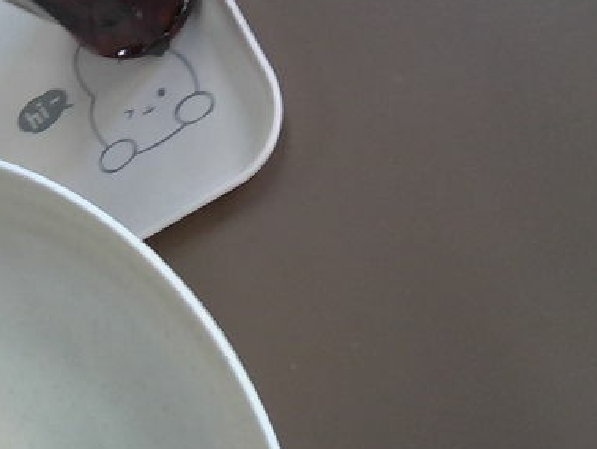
what's the gap in depth from pixel 553,90 to pixel 65,123
Report lengths in millimetres. Number only.
Answer:
48
what's the gap in depth from pixel 87,307 to pixel 139,55
Report lengths in millimetres. Number only.
Answer:
151
Give me the depth of pixel 550,92. Report lengths in millimetres. Number only.
Answer:
299
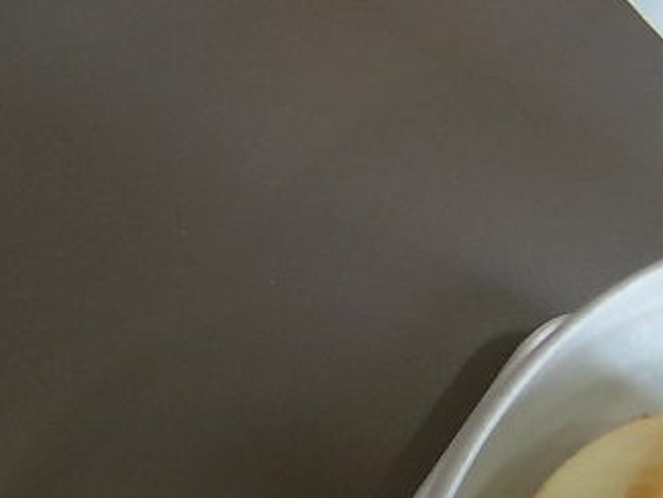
what's the gap in depth from pixel 570,339 to pixel 229,445
Report lengths in millimetres. Number only.
Answer:
45
Give me the depth of pixel 286,225. Report lengths in millimetres. Number only.
Answer:
279
